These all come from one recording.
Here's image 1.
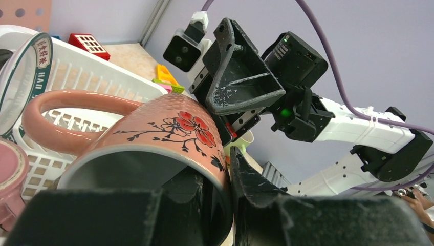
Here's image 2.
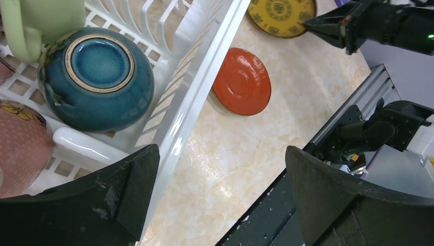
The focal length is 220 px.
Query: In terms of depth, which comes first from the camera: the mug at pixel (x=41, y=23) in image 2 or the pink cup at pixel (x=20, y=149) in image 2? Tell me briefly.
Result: The pink cup sits closer.
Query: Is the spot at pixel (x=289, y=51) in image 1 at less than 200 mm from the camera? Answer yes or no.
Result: No
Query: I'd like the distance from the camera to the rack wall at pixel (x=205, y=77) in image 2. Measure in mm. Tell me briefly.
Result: Approximately 189 mm.
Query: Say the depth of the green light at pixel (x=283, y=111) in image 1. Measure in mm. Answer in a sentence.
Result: The green light at pixel (x=283, y=111) in image 1 sits about 329 mm away.
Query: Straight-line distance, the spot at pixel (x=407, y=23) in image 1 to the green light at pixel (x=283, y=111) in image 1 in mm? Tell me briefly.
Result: roughly 569 mm
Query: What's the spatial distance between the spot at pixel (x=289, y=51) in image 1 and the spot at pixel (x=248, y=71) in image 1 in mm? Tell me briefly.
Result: 90 mm or so.
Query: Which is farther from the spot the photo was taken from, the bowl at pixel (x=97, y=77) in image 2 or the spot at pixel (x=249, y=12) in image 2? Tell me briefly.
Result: The spot at pixel (x=249, y=12) in image 2, I'd say.
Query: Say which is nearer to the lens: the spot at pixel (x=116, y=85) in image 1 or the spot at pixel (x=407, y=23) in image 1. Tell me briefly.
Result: It's the spot at pixel (x=116, y=85) in image 1.
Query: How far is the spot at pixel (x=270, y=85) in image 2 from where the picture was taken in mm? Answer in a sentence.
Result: The camera is 394 mm from the spot at pixel (x=270, y=85) in image 2.
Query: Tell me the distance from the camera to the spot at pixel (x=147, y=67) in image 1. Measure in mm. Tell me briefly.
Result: Approximately 815 mm.
